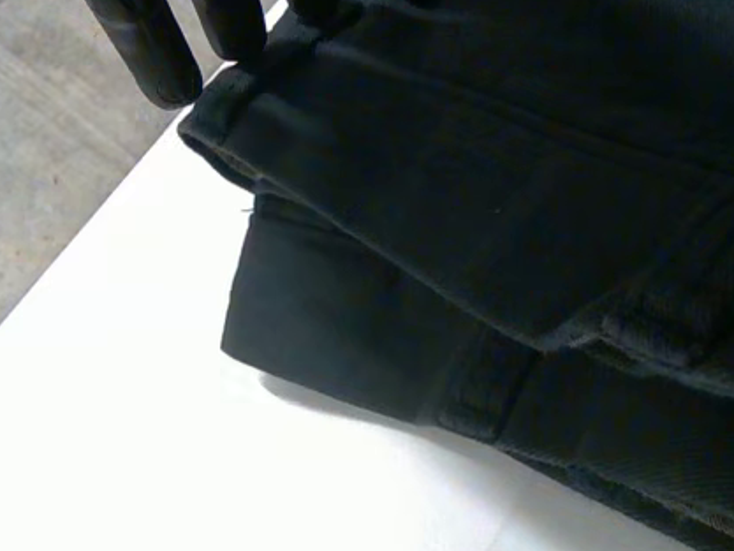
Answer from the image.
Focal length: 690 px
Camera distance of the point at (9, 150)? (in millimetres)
It's roughly 562 millimetres from the lens.
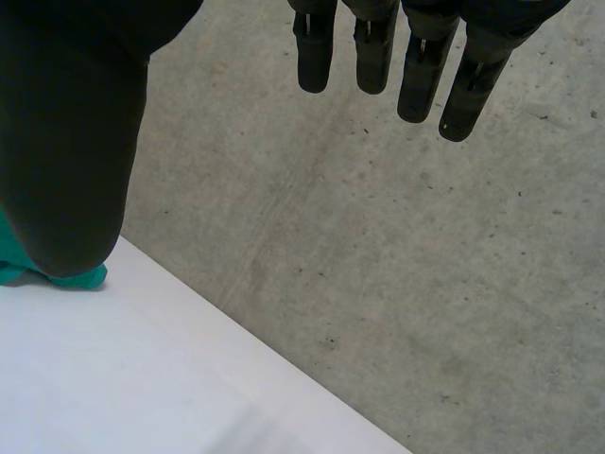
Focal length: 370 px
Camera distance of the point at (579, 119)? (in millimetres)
It's roughly 554 millimetres from the lens.
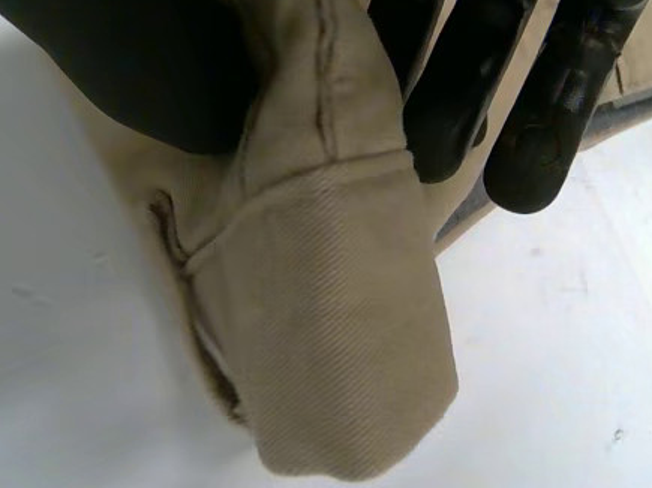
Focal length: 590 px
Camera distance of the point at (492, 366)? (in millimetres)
It's roughly 189 millimetres from the lens.
